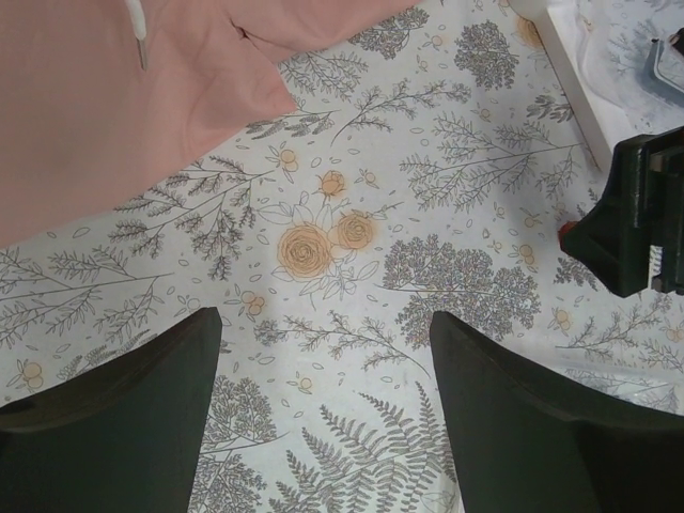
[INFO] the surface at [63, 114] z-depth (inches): 7
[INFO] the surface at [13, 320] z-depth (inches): 11
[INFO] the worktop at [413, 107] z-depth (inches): 14
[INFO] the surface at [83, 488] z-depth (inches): 3
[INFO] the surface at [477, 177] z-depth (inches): 15
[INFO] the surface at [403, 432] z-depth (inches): 13
